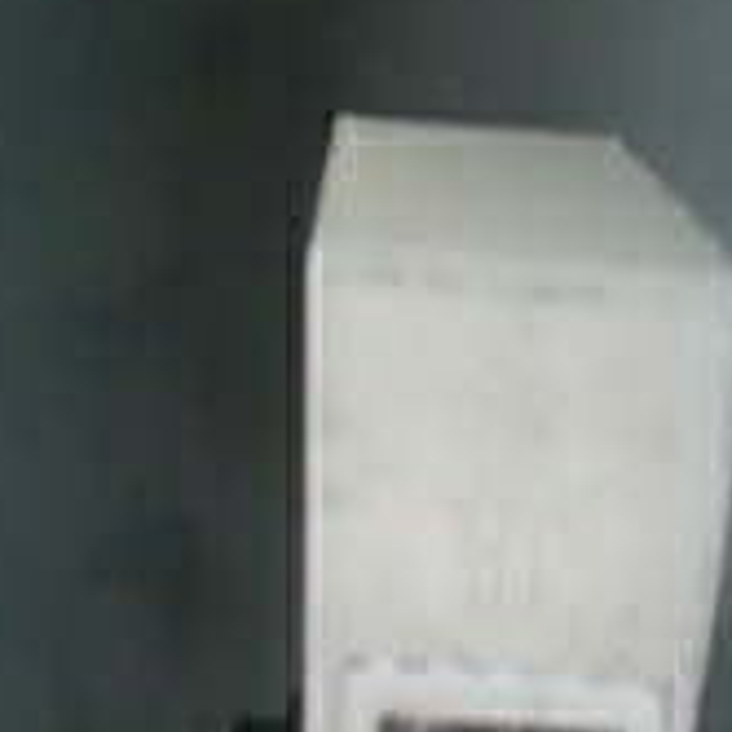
> Please tell me the depth of the surface at (434,72) as seen from the camera.
12.3 cm
> Could you estimate how far the surface at (257,328) is from the camera?
13.4 cm
> What is the distance between the camera and the surface at (37,522)?
14.3 cm
